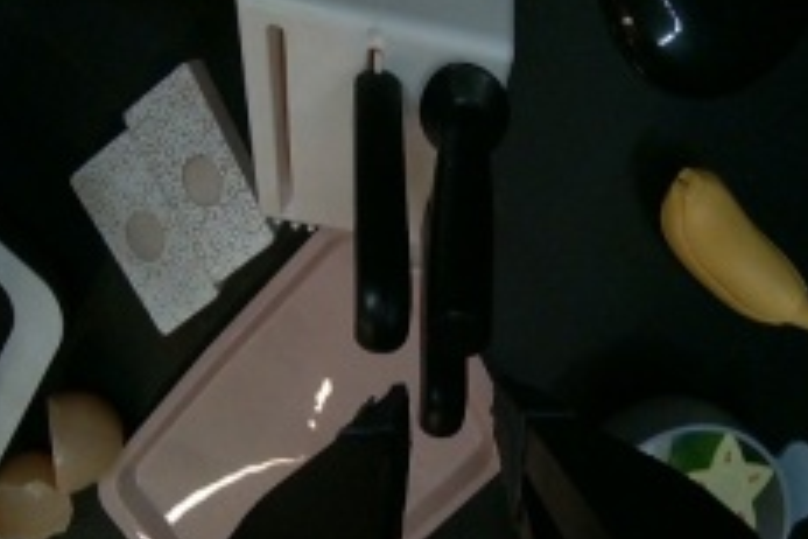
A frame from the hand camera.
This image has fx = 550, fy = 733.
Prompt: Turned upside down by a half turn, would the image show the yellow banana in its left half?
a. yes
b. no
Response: a

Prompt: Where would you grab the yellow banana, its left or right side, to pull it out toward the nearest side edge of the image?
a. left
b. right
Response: b

